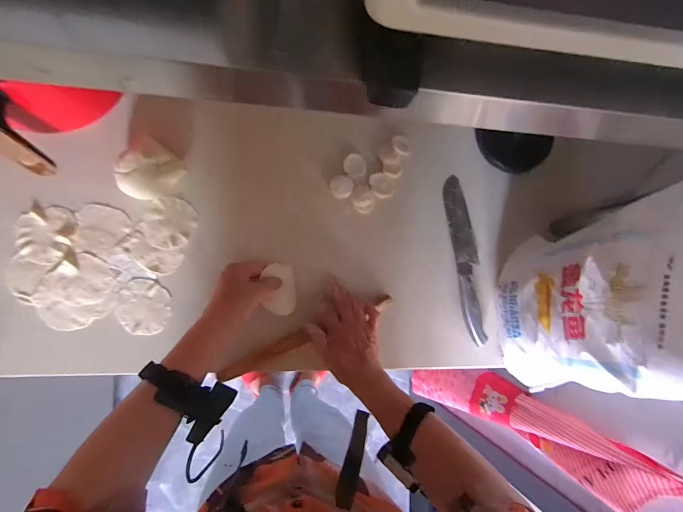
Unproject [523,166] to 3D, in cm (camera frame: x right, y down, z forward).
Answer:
(36.4, -17.7, 69.8)

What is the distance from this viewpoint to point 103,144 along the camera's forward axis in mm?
532

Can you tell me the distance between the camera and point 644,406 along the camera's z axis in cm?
50.2

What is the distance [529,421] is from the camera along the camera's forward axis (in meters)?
0.674

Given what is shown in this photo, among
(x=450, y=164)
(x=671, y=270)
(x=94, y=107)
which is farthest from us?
(x=450, y=164)

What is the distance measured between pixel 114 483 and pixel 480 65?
0.726m

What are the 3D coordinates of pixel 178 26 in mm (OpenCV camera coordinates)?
(-241, -338, 522)

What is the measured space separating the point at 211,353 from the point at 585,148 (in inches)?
27.31

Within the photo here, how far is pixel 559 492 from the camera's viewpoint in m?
0.633

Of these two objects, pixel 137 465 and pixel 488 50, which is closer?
pixel 137 465

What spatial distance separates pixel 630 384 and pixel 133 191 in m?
0.676

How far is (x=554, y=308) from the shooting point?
45.4 centimetres

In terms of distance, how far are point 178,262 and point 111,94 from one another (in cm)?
26.0

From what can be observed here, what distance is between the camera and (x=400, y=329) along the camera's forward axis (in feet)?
1.985

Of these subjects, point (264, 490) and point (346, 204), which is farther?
point (346, 204)

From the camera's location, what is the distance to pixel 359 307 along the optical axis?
536 millimetres

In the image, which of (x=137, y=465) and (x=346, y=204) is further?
(x=346, y=204)

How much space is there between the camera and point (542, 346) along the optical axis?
0.476 metres

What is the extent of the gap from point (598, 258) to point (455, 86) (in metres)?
0.366

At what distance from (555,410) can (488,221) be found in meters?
0.384

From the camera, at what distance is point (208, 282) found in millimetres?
558

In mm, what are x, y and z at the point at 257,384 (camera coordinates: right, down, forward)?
(-321, 493, 1272)

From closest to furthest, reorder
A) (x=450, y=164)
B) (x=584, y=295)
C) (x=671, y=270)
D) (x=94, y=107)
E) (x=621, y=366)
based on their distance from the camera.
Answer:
(x=671, y=270)
(x=621, y=366)
(x=584, y=295)
(x=94, y=107)
(x=450, y=164)
